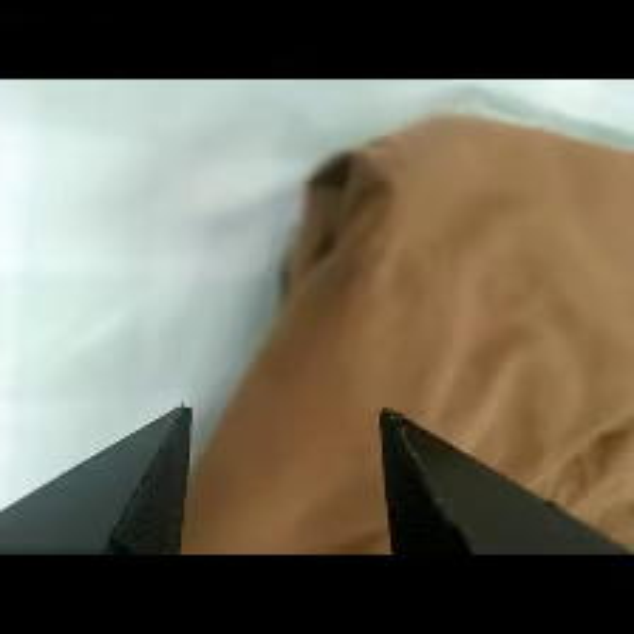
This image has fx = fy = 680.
Which object, point x=629, y=131 or point x=199, y=162, has more distance to the camera?
=> point x=629, y=131
Which object, point x=326, y=191 or point x=63, y=301, has more distance to the camera?
=> point x=326, y=191
distance from camera to point x=134, y=159 (centimetres)?
=> 21.0 centimetres
What's the camera depth reading for point x=199, y=176 (centimetres)?
=> 22.3 centimetres
Depth estimate for point x=111, y=222, please. (in centimetres)
=> 21.1 centimetres
